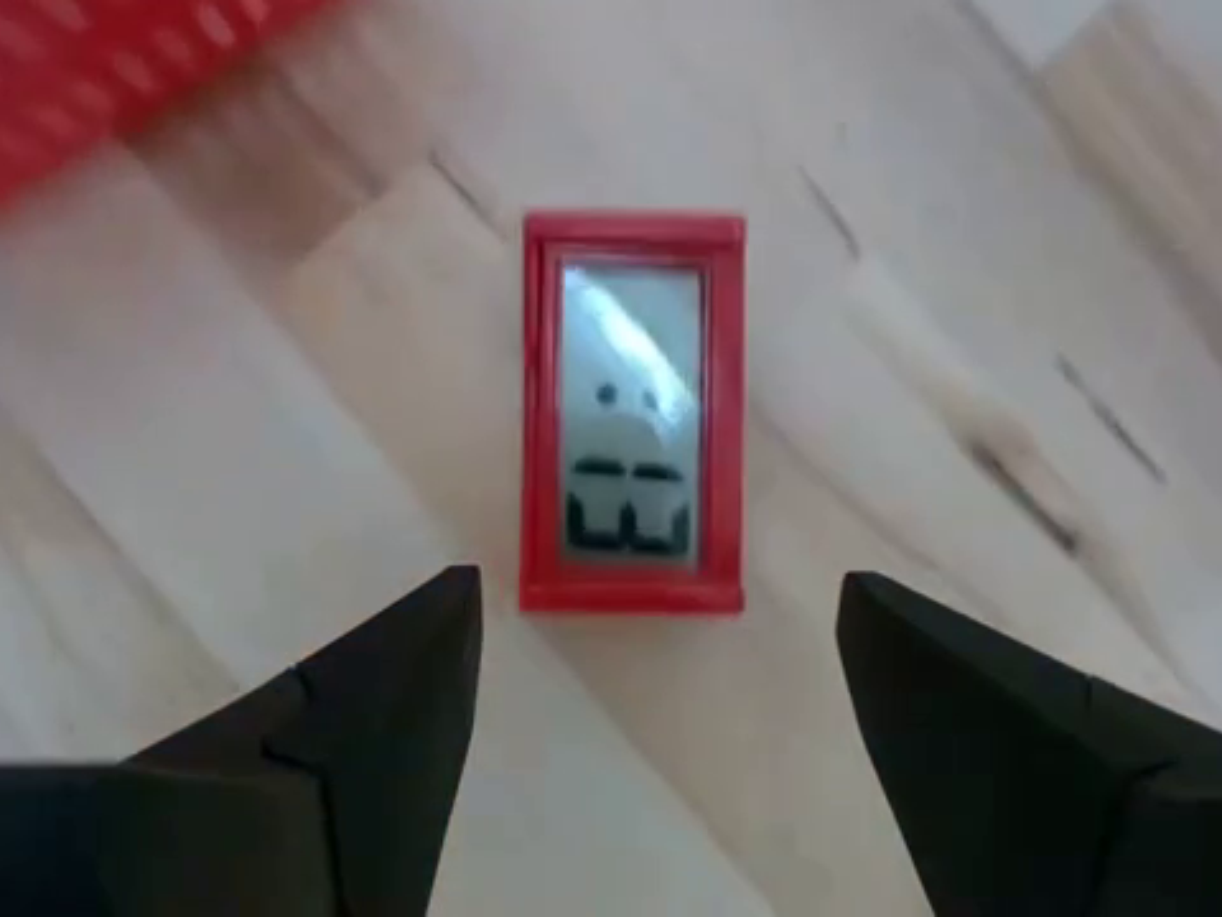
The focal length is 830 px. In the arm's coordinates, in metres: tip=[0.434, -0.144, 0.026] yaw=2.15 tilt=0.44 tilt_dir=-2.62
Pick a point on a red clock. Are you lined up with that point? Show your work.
Red clock: pixel (635, 411)
Where the gripper would land: (649, 591)
Gap right in the picture ≈ -0.002 m
Gap up in the picture ≈ 0.029 m
Picture right, in the arm's axes = (cos(yaw), sin(yaw)) = (cos(2.15), sin(2.15)) = (-0.547, 0.837)
Picture up, in the arm's axes = (-sin(yaw), cos(yaw)) = (-0.837, -0.547)
Move = gap right · picture right + gap up · picture up = -0.002 · (-0.547, 0.837) + 0.029 · (-0.837, -0.547) = (-0.023, -0.018) m
Goal = tip + move = (0.434, -0.144) + (-0.023, -0.018) = (0.411, -0.162) m
Length of the move = √((-0.023)² + (-0.018)²) = 0.029 m
Lined up (within 0.02 m)? 0.029 ≥ 0.02, so no
